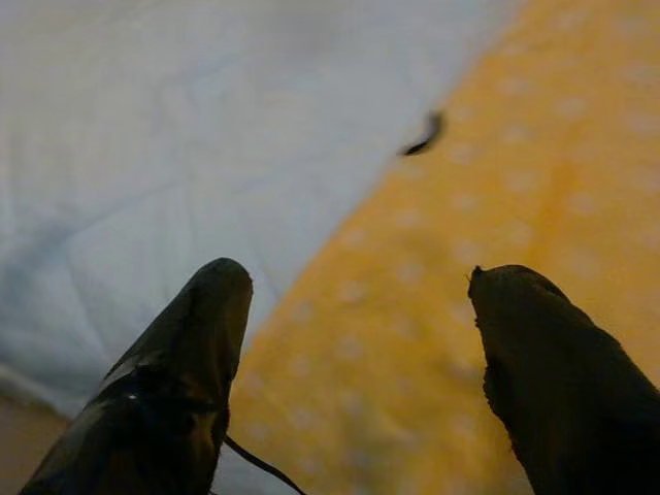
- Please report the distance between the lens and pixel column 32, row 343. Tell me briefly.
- I'd estimate 23.0 centimeters.
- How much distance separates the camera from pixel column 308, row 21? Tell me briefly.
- That's 30.6 centimeters.
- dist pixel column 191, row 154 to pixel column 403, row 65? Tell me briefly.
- The distance is about 14.8 centimeters.
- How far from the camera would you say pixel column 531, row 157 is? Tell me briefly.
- The depth is 18.1 centimeters.
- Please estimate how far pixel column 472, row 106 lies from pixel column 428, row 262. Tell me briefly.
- Roughly 8.6 centimeters.
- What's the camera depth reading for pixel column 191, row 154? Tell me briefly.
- Around 25.2 centimeters.
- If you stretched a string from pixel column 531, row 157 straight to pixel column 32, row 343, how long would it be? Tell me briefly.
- Around 27.8 centimeters, point to point.
